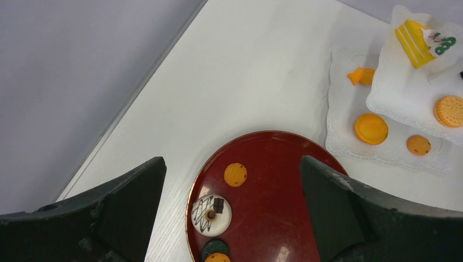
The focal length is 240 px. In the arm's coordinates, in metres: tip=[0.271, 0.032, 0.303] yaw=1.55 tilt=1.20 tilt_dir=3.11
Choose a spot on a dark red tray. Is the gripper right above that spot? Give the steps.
Dark red tray: at (267, 236)
Going straight down, the gripper lands at: (226, 192)
Gap right in the image ~ 0.072 m
Gap up in the image ~ -0.074 m
Image right, in the arm's axes = (cos(yaw), sin(yaw)) = (cos(1.55), sin(1.55)) = (0.021, 1.000)
Image up, in the arm's axes = (-sin(yaw), cos(yaw)) = (-1.000, 0.021)
Move = gap right * image right + gap up * image up = 0.072 * (0.021, 1.000) + (-0.074) * (-1.000, 0.021) = (0.076, 0.070) m
New position = tip + move = (0.271, 0.032) + (0.076, 0.070) = (0.347, 0.102) m
Length of the move = sqrt(0.076**2 + 0.070**2) = 0.103 m
Lined up (within 0.02 m)? 0.103 >= 0.02, so no
